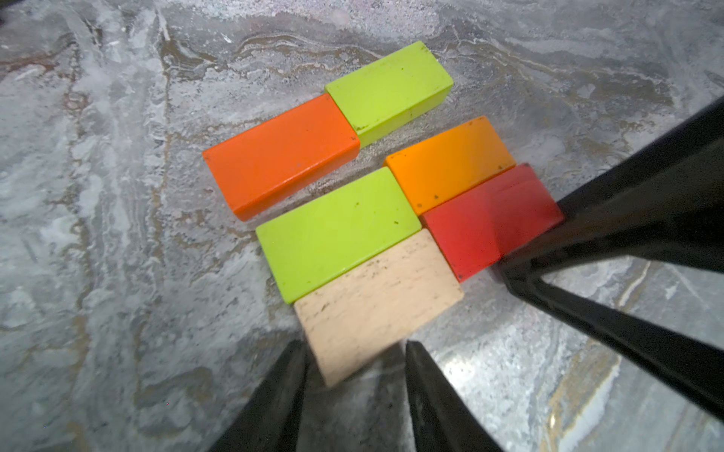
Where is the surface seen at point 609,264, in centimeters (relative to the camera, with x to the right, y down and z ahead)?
(11.7, 2.2, 11.6)

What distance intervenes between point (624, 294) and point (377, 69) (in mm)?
147

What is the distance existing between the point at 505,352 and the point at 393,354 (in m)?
0.046

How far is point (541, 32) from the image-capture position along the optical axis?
15.2 cm

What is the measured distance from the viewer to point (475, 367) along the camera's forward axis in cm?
9.8

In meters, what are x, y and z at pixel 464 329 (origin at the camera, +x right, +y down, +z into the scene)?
(0.043, 0.044, 0.101)

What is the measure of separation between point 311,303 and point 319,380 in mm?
28

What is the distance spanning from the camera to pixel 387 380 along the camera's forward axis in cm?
9.3

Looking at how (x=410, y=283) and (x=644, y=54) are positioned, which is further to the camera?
(x=644, y=54)

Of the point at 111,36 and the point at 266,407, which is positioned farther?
the point at 111,36

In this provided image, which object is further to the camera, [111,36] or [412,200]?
[111,36]

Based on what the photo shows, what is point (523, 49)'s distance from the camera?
146 millimetres

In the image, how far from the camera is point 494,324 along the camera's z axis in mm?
103

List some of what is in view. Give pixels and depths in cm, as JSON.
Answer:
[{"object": "plain block", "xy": [376, 298], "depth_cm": 8.9}]

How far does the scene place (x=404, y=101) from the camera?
0.113 meters

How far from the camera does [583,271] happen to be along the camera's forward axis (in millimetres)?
114

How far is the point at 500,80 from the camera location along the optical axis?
0.139 m

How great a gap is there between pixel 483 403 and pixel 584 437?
4.1cm
